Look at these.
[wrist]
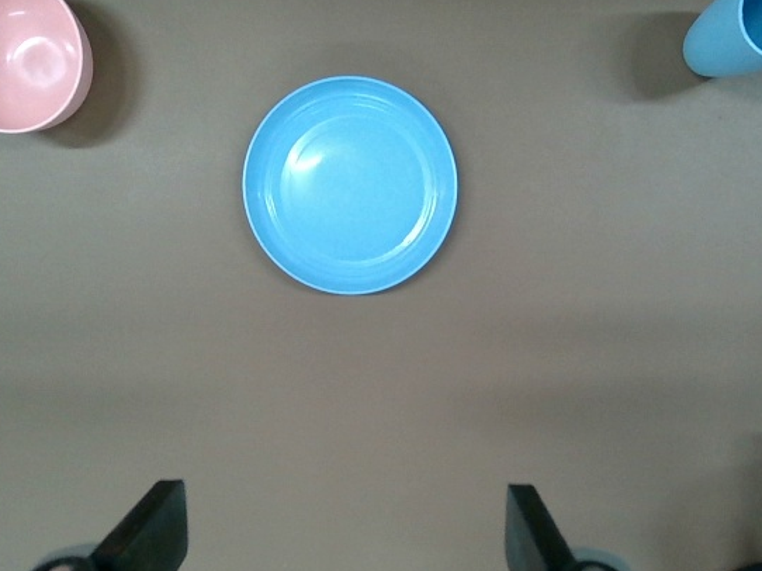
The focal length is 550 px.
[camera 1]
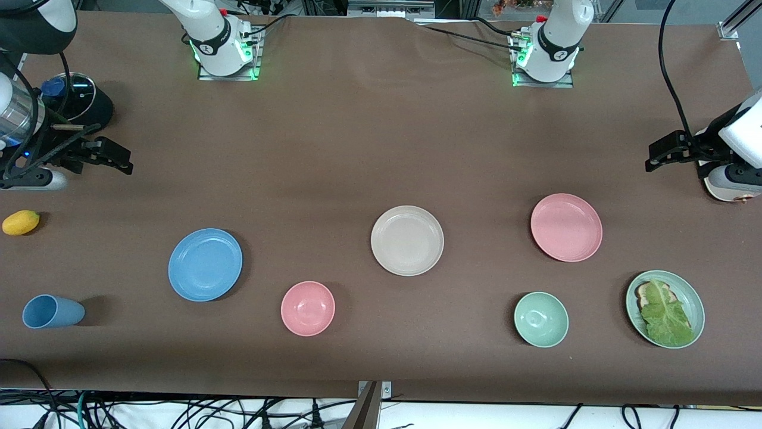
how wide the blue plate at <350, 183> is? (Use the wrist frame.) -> roughly 20.1 centimetres
